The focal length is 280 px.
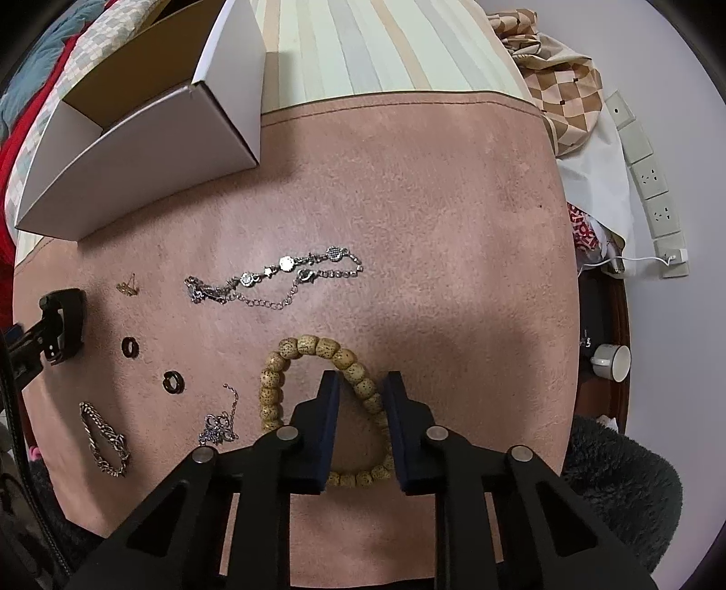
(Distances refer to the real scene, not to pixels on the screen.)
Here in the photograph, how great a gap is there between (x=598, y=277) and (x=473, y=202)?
0.719 metres

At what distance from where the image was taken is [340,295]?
13.7cm

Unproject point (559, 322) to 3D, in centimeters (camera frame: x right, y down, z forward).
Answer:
(11.9, 0.9, 13.7)

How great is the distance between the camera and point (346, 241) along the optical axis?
0.449ft

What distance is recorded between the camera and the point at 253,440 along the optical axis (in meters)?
0.136

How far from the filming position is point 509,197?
13.7cm

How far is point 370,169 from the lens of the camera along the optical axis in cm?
13.7

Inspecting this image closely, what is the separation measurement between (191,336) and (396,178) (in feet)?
0.469

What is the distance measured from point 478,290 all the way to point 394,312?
0.046 meters

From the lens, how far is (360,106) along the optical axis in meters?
0.138

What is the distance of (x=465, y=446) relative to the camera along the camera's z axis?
72 millimetres

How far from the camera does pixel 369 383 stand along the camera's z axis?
12.8 cm

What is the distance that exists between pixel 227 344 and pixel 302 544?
0.144 m

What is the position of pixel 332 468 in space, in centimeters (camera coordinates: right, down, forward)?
(-1.6, 8.8, 13.5)

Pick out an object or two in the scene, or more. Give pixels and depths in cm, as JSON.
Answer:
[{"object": "beads", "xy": [353, 373], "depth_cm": 12.7}]
